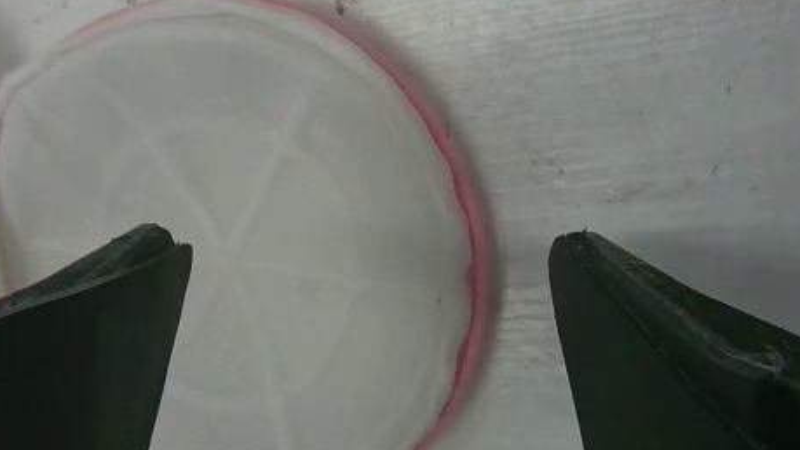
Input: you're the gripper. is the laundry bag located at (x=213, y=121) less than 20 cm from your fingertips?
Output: Yes
